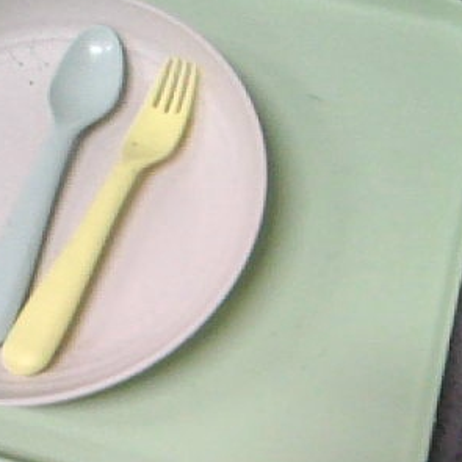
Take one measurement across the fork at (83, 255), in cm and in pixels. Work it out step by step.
Actual size ≈ 16.3 cm
Edge pixels: (15, 374), (195, 64)
Apparent size = √((195 - 15)² + (374 - 64)²) = 358 px
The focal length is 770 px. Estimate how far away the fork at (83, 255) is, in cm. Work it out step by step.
Depth = focal length × actual size / apparent size = 770 × 16.3 / 358 = 35.1 cm
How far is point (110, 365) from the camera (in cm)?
31.2
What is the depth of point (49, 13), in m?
0.367
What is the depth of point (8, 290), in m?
0.328
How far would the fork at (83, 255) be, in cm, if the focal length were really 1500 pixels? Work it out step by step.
Depth = focal length × actual size / apparent size = 1500 × 16.3 / 358 = 68.3 cm
